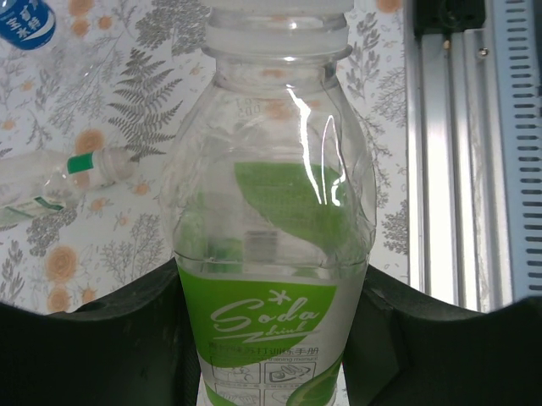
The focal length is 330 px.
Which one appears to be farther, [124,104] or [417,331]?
[124,104]

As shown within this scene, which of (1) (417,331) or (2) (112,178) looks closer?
(1) (417,331)

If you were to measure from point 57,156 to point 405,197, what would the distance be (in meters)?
0.366

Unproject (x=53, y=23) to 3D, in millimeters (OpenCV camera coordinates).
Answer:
(-235, -198, 360)

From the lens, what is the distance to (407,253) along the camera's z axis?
319 millimetres

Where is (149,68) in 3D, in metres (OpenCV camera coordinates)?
(-0.149, -0.170, 0.416)

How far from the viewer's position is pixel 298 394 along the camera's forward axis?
107mm

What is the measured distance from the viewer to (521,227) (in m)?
0.307

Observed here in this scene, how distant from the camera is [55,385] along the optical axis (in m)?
0.044

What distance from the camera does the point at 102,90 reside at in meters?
0.422

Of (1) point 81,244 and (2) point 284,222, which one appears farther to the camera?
(1) point 81,244

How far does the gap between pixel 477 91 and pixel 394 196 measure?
0.142 meters

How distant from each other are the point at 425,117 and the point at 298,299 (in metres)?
0.327

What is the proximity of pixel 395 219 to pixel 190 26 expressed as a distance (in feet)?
1.125

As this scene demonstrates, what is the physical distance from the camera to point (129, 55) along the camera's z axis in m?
0.426

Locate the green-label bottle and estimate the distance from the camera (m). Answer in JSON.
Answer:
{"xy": [271, 212], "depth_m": 0.077}

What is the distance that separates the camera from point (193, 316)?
93mm

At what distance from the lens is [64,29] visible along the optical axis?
45.5cm
